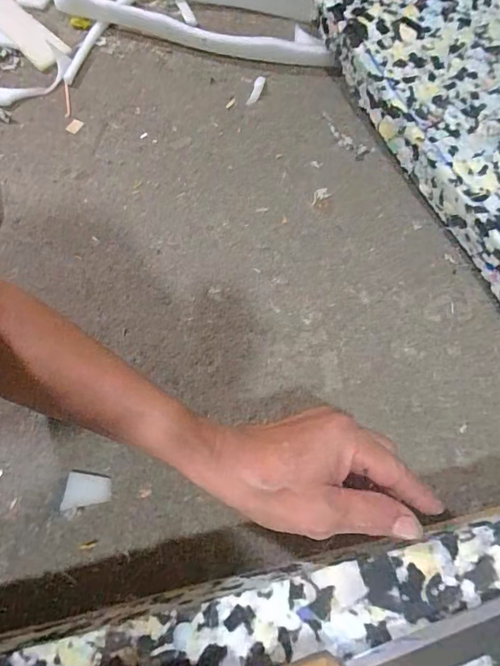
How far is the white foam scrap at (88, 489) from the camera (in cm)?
38.8
